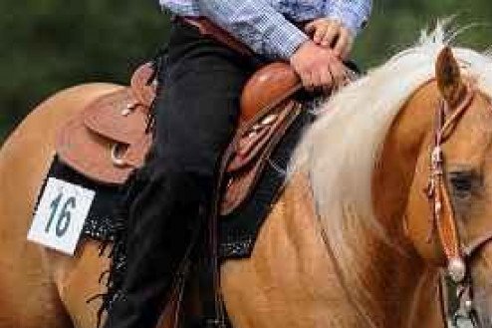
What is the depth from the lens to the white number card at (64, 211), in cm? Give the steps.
Edge pixels: (72, 183), (49, 248)
True size across the line of sight ~ 24.3 cm
Apparent size = sqrt((72 - 49)**2 + (248 - 183)**2) = 69 px
Focal length ~ 4040 px
Distance from the camera = focal length * true size / apparent size = 4040 * 24.3 / 69 = 1422.8 cm
